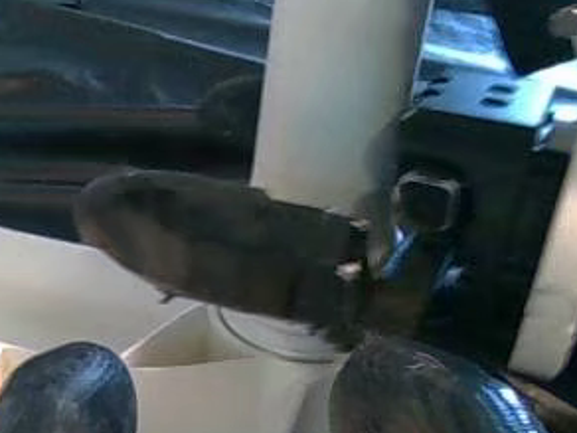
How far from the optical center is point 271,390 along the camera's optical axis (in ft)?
0.584

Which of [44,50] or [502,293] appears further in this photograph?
[44,50]

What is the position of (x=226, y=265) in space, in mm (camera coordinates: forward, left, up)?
(152, 12, -10)

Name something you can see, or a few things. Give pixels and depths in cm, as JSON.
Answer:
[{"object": "white leg", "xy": [358, 32], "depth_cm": 15.5}]

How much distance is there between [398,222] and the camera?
154 millimetres

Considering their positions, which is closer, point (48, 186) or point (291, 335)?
point (291, 335)

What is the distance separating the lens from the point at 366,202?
0.550 feet

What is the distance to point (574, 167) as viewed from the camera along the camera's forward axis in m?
0.138

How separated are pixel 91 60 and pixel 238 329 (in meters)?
0.254

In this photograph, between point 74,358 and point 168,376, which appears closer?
point 74,358

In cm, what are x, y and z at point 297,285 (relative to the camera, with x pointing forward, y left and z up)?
(15.2, -0.1, -1.3)

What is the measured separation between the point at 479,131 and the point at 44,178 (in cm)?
20.3

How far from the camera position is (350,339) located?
16.5 centimetres

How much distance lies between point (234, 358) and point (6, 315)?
0.224 feet

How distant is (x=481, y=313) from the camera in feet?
0.505

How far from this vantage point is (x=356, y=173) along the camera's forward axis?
16.6cm

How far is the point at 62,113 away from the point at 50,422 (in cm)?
28.9

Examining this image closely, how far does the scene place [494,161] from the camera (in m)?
0.145
